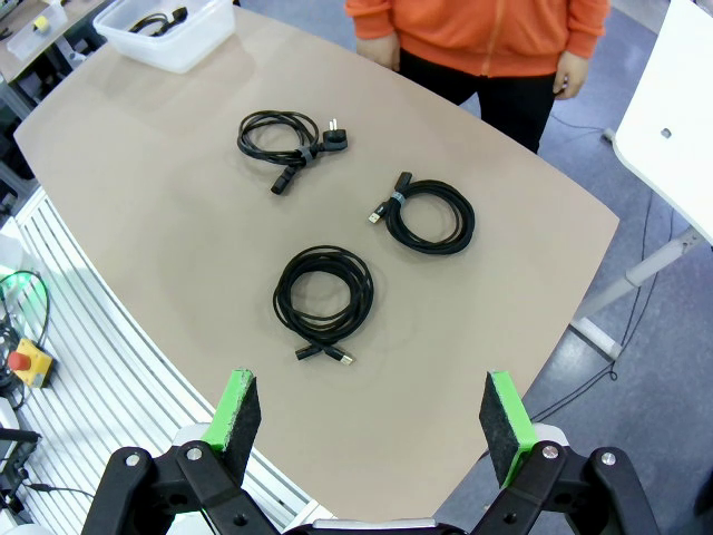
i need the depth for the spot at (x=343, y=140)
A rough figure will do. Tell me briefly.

Roughly 589 mm.

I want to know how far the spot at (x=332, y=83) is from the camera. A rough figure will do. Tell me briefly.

661 mm from the camera.

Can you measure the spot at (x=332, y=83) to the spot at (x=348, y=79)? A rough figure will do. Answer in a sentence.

It comes to 29 mm.

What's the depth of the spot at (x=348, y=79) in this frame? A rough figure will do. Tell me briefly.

Close to 662 mm.

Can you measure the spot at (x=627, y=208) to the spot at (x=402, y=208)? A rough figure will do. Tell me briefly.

Straight line: 1558 mm.

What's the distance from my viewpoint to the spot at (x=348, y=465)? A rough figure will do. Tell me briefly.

About 456 mm from the camera.

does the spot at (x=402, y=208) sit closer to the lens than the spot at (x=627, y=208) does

yep

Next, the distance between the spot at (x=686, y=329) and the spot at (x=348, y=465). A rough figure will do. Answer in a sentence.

It's about 1713 mm.

